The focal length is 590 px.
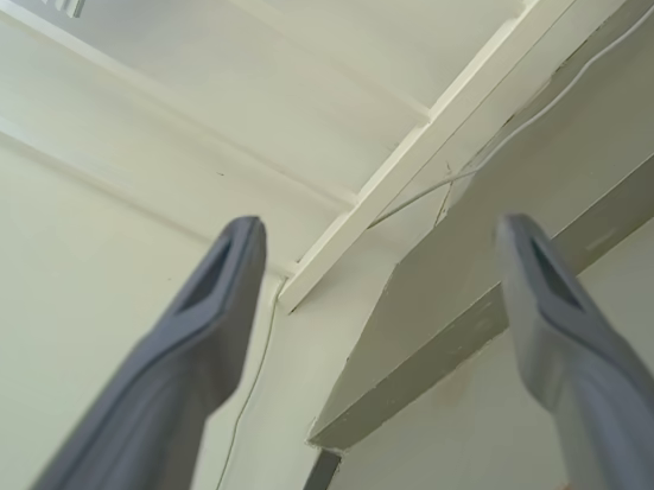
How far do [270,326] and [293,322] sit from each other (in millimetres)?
44

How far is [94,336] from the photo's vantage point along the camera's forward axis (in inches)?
38.93

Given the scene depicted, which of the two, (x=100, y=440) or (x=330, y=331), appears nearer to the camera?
(x=100, y=440)

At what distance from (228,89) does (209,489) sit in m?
0.699

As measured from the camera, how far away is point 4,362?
95.1 cm

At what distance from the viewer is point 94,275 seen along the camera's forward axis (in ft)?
3.215

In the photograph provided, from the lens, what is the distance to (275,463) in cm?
110.4

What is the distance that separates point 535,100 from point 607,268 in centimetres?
34.4

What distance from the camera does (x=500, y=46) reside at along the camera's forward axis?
0.700 m

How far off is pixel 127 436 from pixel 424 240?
1.033m

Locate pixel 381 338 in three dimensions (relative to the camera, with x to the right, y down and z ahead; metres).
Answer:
(0.100, 0.165, 1.048)

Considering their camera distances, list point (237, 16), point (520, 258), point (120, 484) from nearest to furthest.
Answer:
1. point (120, 484)
2. point (520, 258)
3. point (237, 16)

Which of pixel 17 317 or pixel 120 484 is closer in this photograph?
pixel 120 484

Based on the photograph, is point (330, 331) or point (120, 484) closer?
point (120, 484)

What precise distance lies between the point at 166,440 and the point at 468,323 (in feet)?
2.713

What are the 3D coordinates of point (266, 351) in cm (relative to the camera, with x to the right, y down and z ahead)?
(-10.6, 19.0, 107.9)

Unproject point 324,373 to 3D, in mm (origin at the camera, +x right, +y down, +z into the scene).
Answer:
(-1, 238, 1119)

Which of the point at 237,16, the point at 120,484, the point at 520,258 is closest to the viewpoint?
the point at 120,484

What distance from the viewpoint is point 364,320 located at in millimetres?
1135

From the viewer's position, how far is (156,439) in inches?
2.79

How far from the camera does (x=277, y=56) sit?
95.2 centimetres

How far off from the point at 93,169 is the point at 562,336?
3.122 feet

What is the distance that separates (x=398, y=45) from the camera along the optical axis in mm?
950
